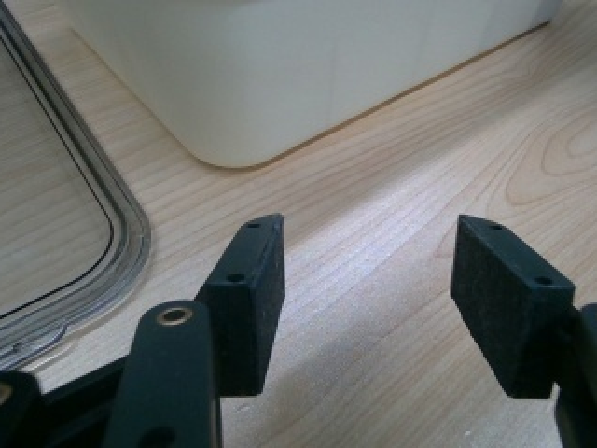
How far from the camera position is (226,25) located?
121mm

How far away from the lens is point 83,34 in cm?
22.3

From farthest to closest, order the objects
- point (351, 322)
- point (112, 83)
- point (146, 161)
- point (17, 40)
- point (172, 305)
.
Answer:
point (17, 40) → point (112, 83) → point (146, 161) → point (351, 322) → point (172, 305)

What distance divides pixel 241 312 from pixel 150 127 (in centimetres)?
14.5

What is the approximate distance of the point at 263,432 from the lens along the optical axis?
11.1 cm

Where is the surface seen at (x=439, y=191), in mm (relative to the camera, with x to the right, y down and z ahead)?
(60, -14, 168)

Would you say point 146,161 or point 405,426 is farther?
point 146,161

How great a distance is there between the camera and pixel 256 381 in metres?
0.076

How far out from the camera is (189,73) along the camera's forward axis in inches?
5.38

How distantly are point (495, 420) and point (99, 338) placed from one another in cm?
12.0

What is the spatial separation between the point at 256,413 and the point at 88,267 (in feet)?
0.248

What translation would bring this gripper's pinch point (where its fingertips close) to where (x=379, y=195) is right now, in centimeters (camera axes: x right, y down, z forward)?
(1.5, -2.0, 5.4)

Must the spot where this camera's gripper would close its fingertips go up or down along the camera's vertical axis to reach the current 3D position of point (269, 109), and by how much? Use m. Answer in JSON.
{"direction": "up", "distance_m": 0.050}

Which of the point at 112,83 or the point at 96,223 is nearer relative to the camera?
the point at 96,223

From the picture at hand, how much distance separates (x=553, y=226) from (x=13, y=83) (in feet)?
0.849

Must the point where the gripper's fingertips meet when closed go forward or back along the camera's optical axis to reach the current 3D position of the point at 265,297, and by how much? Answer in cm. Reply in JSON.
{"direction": "back", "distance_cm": 3.1}

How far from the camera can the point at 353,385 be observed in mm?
118

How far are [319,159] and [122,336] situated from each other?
10.3 cm

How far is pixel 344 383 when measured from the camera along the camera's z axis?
0.119m

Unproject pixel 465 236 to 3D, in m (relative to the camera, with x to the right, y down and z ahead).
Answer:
(0.039, 0.003, 0.091)

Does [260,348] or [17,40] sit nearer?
[260,348]

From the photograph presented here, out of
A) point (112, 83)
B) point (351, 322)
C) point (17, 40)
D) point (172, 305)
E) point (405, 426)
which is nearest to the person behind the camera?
point (172, 305)

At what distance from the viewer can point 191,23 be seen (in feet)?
0.397

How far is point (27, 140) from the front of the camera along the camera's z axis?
7.21 inches

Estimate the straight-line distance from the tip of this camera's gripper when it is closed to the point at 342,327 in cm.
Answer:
3.2

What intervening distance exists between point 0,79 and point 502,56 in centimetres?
27.7

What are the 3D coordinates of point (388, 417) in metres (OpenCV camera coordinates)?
(0.026, 0.055, 0.113)
